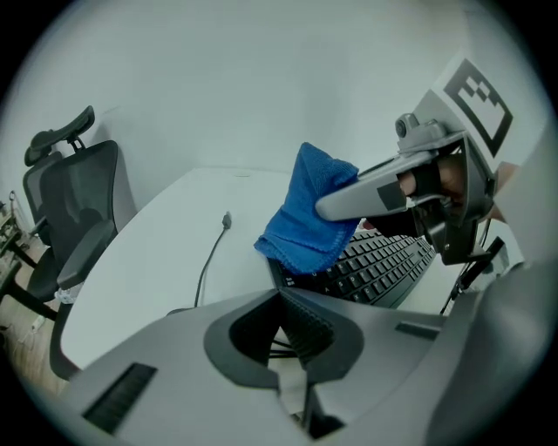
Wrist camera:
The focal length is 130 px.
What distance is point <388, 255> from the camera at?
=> 180mm or so.
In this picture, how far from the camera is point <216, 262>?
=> 146mm.
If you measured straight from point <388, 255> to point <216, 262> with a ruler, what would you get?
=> Somewhere around 260mm.
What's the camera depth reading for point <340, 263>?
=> I'd say 150mm.
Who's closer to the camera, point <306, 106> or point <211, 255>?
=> That would be point <211, 255>.
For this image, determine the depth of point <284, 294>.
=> It's 94mm away.
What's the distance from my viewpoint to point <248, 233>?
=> 197mm from the camera.
